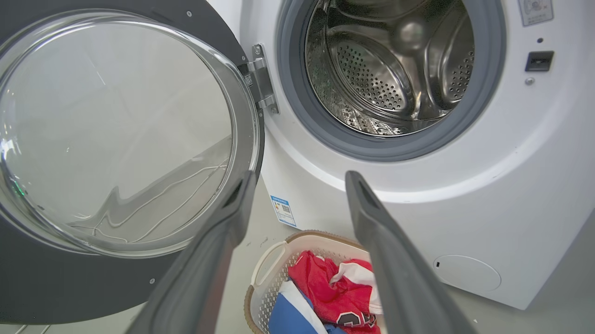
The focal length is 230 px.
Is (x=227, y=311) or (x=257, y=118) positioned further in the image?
(x=227, y=311)

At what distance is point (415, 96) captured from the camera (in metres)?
0.69

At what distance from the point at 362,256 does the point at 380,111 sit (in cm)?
48.4

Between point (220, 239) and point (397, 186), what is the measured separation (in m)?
0.42

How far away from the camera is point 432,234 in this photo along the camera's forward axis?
17.01 inches

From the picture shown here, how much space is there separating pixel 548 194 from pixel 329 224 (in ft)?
1.37

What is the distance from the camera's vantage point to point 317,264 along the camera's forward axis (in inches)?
19.65

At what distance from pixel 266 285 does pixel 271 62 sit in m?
0.45

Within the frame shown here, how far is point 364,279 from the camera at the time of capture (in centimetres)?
46.5

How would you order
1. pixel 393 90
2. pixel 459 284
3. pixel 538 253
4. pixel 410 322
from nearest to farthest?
pixel 410 322 → pixel 538 253 → pixel 459 284 → pixel 393 90

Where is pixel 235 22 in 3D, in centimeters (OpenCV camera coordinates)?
(-10.9, -26.1, 41.6)

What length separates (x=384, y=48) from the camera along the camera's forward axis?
65.9 centimetres

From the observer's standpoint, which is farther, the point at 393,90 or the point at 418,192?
the point at 393,90

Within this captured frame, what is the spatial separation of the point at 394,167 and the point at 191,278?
0.42m

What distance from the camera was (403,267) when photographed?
63 millimetres

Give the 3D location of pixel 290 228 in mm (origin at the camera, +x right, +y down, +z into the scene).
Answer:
(-17, 213, 761)

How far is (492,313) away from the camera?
0.44 metres

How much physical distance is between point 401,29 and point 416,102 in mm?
213

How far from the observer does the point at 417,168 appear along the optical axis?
15.56 inches

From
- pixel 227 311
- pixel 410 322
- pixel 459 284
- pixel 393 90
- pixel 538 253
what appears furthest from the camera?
pixel 393 90

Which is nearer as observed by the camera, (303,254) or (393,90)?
(303,254)

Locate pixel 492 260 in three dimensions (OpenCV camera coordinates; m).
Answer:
(0.352, 0.173, 0.392)

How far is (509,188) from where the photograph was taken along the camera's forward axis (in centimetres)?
31.3
